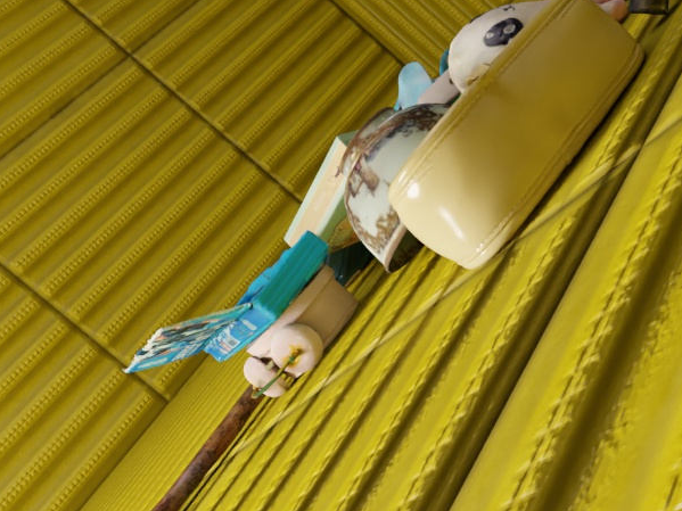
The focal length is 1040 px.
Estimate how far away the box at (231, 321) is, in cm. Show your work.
Edges: (129, 373), (327, 244)
Real span ~ 23.1 cm
Apparent span = sqrt((327 - 129)**2 + (373 - 244)**2) = 236 px
Distance = focal length * real span / apparent span = 1040 * 23.1 / 236 = 101.8 cm
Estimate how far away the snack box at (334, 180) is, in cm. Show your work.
Edges: (407, 106), (334, 251)
Real span ~ 16.8 cm
Apparent span = sqrt((407 - 334)**2 + (251 - 106)**2) = 162 px
Distance = focal length * real span / apparent span = 1040 * 16.8 / 162 = 107.9 cm
